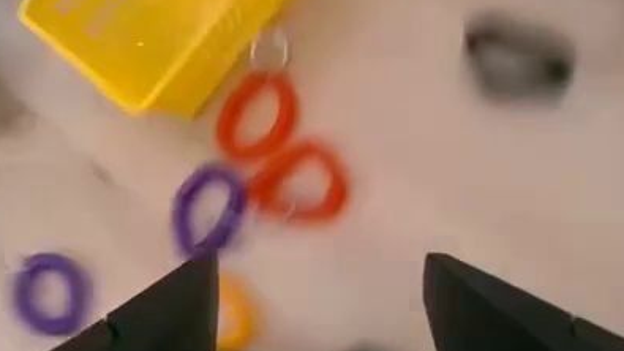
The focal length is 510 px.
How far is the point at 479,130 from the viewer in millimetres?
263

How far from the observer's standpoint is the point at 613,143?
0.248 m

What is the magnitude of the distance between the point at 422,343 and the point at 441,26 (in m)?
0.165

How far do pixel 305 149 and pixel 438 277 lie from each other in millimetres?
186

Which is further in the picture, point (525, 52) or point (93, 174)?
point (93, 174)

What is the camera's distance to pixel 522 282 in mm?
242

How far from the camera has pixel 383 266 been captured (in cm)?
25.8

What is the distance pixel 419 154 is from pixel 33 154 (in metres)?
0.243

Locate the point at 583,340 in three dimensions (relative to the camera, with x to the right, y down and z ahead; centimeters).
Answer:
(3.6, 2.2, 6.9)

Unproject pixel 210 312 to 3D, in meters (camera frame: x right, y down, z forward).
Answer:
(-0.018, 0.025, 0.091)

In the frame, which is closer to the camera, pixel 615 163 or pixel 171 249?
pixel 615 163

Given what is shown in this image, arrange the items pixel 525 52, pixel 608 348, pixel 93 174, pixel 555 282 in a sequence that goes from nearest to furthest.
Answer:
pixel 608 348 < pixel 555 282 < pixel 525 52 < pixel 93 174

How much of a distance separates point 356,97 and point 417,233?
0.080 m

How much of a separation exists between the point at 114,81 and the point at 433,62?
0.186 metres

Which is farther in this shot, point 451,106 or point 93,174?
point 93,174

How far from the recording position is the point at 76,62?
26.0 cm

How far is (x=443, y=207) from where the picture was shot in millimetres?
258

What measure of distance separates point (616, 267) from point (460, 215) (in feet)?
0.230

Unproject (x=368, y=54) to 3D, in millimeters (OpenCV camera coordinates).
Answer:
(31, -66, 287)

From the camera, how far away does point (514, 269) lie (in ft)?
0.802

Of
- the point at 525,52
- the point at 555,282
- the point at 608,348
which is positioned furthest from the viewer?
the point at 525,52

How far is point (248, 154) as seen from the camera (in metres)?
0.287

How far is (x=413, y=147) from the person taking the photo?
269 mm
